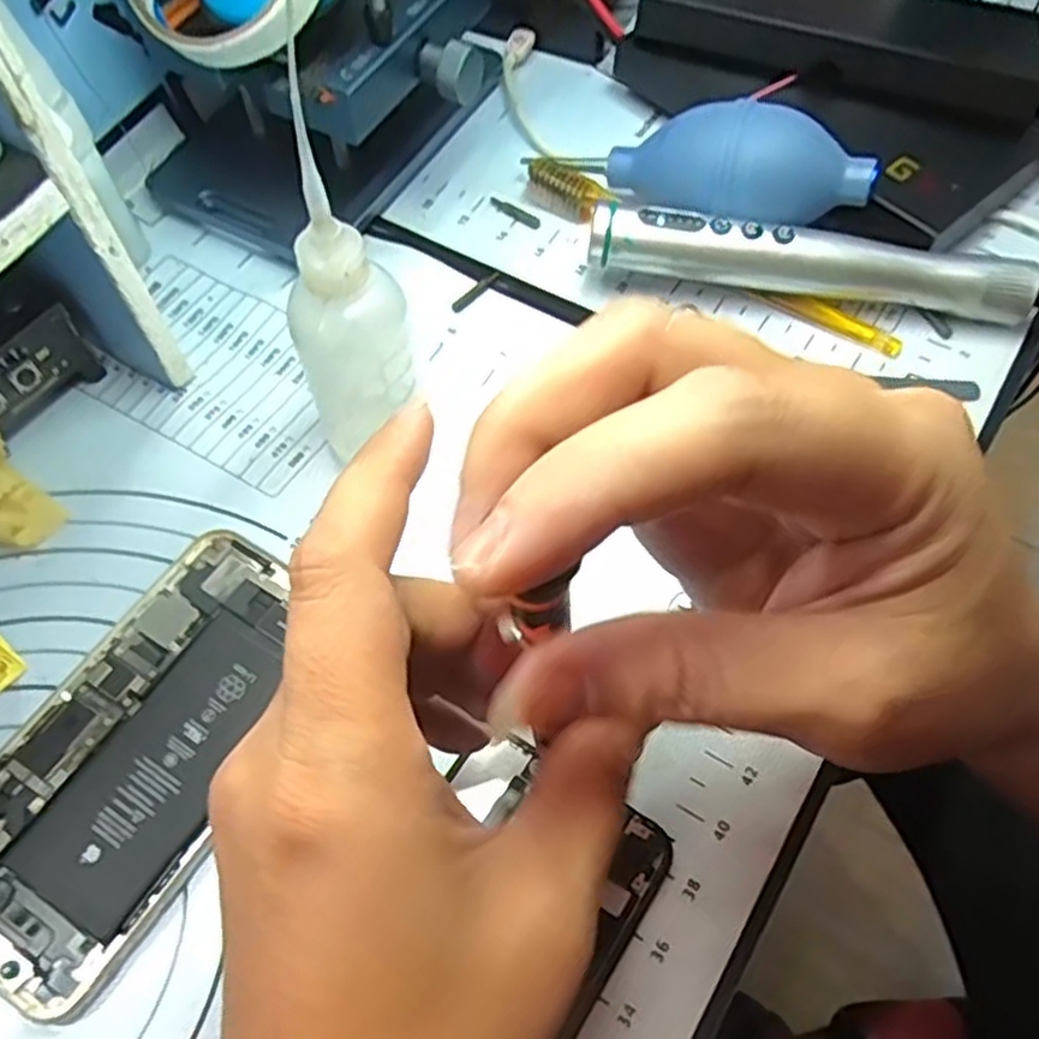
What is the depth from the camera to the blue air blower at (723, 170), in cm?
32.9
